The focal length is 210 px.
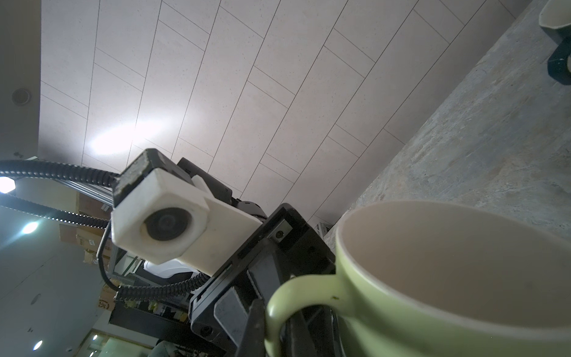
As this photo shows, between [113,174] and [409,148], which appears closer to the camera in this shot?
[113,174]

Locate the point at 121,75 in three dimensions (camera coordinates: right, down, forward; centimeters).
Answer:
(-44.6, -26.2, 56.0)

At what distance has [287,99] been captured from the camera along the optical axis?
58.0 centimetres

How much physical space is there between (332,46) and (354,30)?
2.23 inches

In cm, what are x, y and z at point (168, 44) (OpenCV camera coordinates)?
(-29.6, -31.5, 53.1)

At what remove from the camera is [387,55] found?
0.534 m

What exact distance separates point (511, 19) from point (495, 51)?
12.5 centimetres

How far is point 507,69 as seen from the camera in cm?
41.0

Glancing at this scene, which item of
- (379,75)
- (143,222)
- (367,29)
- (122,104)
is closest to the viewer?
(143,222)

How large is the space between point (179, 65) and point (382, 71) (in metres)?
0.525

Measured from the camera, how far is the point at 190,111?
23.47 inches

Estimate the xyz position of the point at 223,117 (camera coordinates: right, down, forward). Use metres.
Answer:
(-0.182, -0.163, 0.602)

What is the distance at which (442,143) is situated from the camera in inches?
17.81

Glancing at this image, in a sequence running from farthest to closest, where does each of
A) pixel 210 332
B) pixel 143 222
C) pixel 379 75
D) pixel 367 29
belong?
pixel 379 75 > pixel 367 29 > pixel 210 332 > pixel 143 222

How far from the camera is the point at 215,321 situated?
0.124 m

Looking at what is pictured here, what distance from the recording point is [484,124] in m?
0.393

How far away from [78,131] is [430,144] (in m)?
0.979

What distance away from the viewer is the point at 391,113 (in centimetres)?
58.8

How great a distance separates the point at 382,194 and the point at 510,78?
0.953 feet

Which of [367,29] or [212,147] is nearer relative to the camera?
[367,29]

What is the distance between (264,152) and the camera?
0.644 metres

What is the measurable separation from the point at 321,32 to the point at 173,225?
55.9 cm

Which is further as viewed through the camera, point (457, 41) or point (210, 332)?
point (457, 41)
